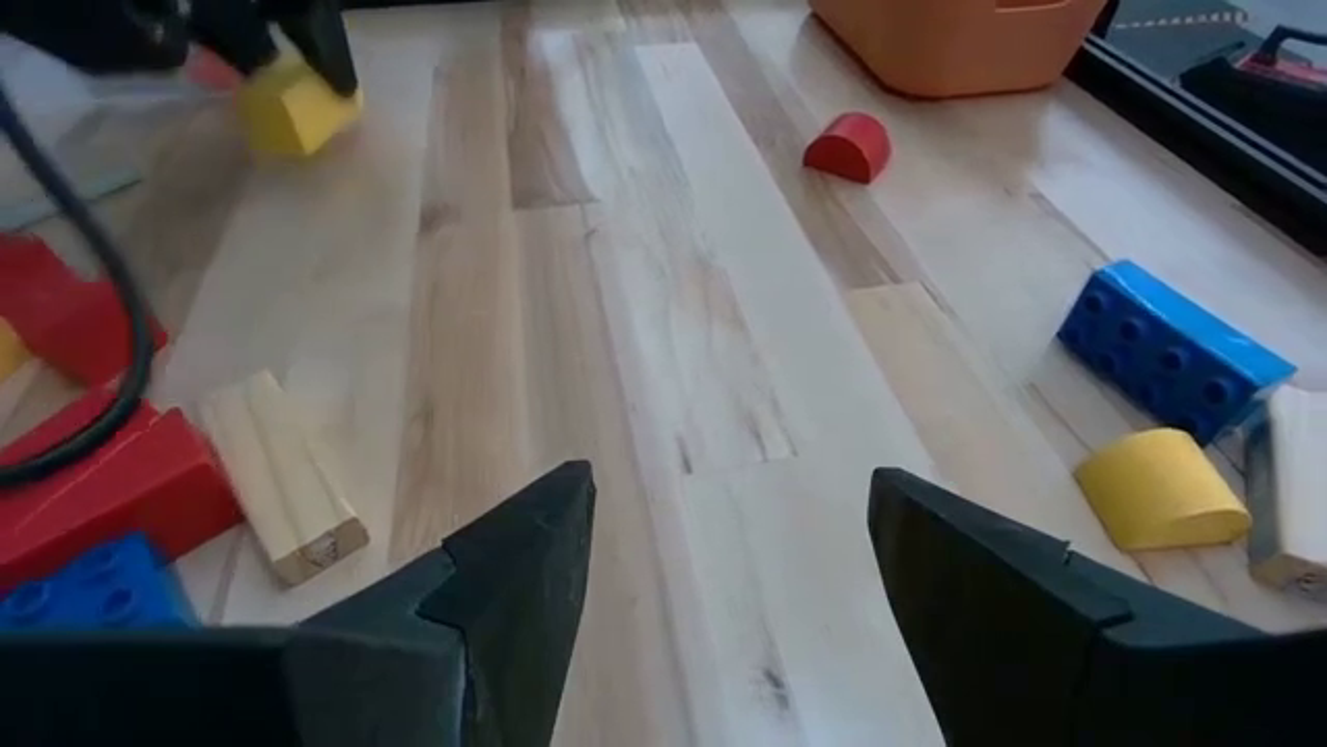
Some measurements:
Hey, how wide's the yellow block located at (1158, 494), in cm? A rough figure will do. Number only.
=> 4
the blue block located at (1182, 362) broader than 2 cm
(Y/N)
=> Y.
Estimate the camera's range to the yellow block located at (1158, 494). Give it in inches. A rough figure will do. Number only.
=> 8
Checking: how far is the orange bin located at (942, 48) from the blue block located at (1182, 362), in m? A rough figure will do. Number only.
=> 0.24
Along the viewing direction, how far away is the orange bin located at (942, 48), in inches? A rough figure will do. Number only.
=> 15
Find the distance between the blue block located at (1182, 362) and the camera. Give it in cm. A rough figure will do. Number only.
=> 22
